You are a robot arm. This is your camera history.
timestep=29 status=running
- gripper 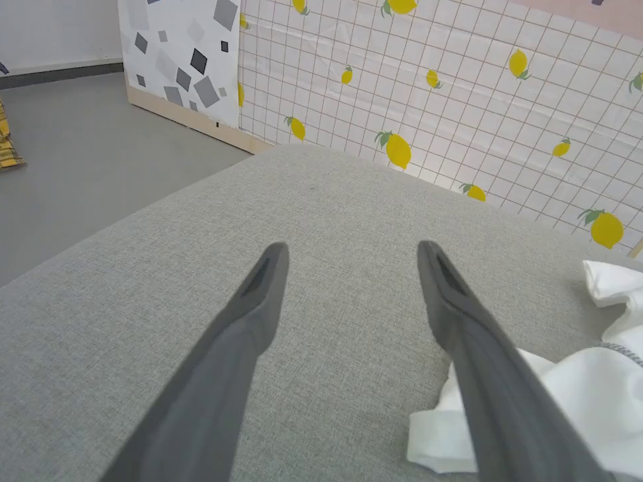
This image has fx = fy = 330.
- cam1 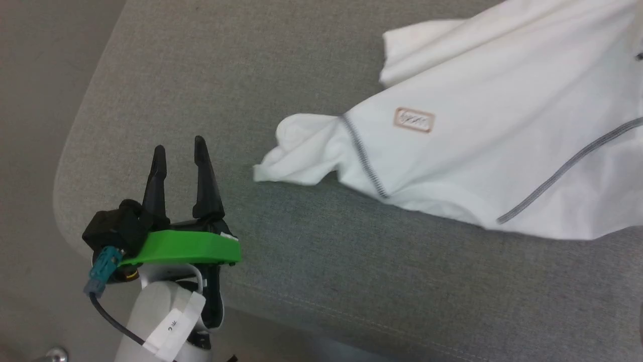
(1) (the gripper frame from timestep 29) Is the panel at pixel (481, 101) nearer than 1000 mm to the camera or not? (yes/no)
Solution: yes
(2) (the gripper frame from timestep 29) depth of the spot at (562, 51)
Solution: 656 mm
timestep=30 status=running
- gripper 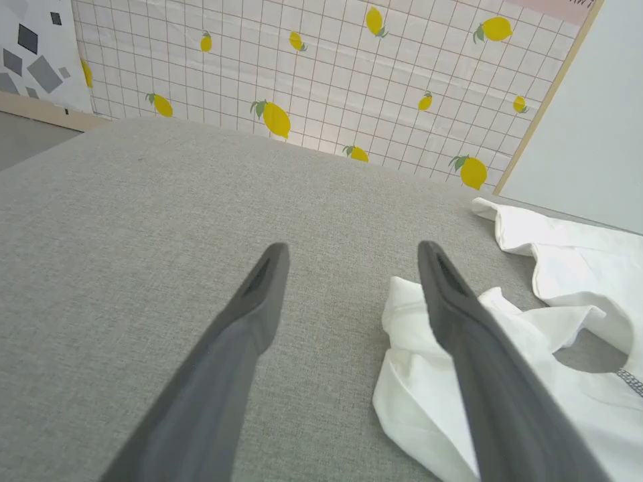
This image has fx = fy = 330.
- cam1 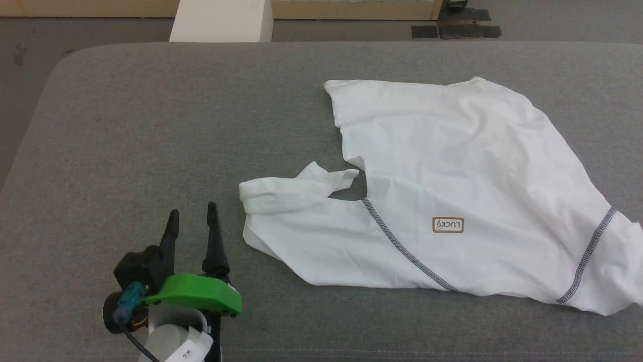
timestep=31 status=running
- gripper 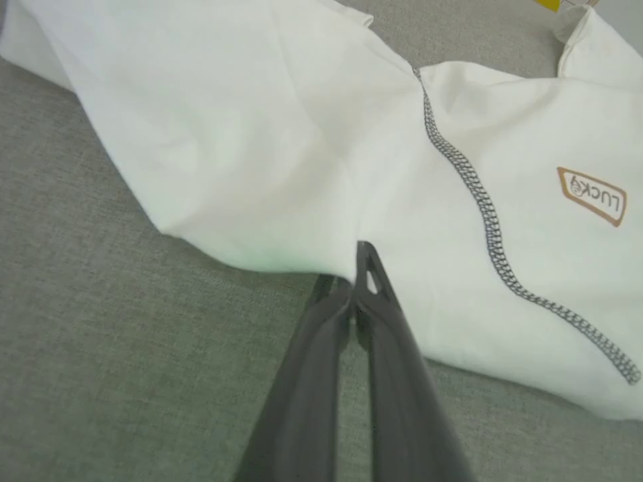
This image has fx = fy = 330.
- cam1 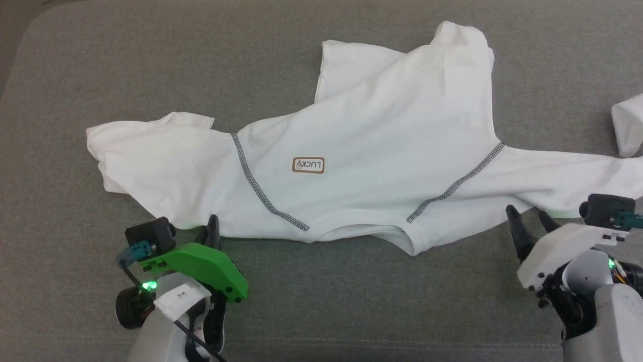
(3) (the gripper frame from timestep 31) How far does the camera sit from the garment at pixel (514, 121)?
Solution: 172 mm
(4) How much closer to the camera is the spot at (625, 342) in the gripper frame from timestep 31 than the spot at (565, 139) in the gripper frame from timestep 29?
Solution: 599 mm
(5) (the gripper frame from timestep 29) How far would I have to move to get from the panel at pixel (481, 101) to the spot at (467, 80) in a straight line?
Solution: 62 mm
